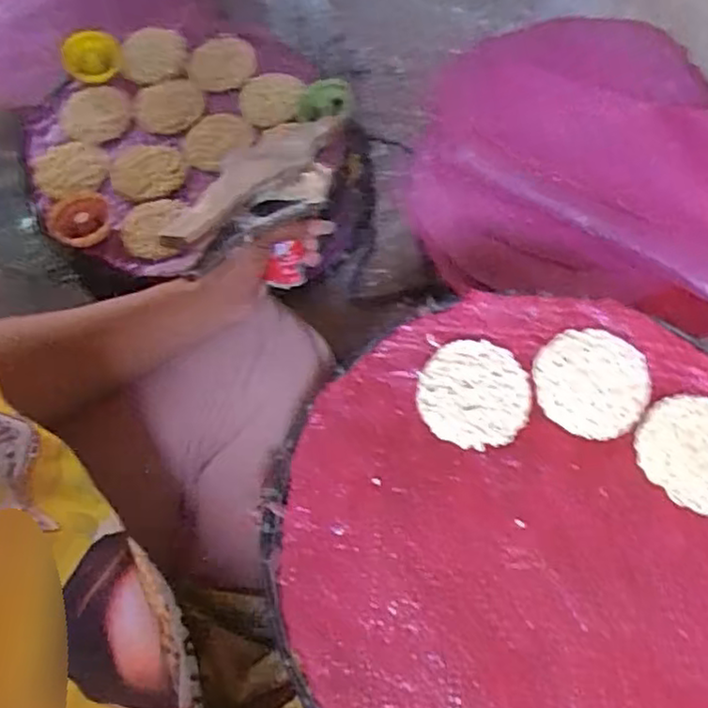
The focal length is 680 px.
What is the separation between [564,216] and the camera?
0.79 meters

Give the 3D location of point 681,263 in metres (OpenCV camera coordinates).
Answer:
(0.359, -0.099, 0.746)

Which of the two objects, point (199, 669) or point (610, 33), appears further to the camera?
point (610, 33)

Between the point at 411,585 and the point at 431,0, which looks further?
the point at 431,0

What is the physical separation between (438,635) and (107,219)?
0.52 m

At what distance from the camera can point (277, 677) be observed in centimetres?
46.8

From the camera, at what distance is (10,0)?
943 millimetres

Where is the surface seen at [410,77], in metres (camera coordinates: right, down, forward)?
(0.077, -0.373, 0.919)

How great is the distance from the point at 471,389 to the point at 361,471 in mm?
98

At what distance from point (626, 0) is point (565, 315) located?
661 millimetres

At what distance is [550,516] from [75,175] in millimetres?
584

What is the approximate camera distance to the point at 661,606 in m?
0.42

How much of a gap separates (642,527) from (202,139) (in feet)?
1.93

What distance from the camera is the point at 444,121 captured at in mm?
877

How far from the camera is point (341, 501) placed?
448 millimetres

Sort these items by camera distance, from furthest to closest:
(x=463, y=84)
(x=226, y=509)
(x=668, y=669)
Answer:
(x=463, y=84) → (x=226, y=509) → (x=668, y=669)

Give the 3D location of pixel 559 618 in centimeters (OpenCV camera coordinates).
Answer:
(12.5, 16.1, 41.5)

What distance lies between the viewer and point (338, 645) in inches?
15.99

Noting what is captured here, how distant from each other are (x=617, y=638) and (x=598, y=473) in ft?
0.34

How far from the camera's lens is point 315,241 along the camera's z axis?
1.738 ft

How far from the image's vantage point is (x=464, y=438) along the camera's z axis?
0.47m

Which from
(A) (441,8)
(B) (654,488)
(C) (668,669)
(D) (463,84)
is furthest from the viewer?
(A) (441,8)

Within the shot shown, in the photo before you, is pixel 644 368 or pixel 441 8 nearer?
pixel 644 368
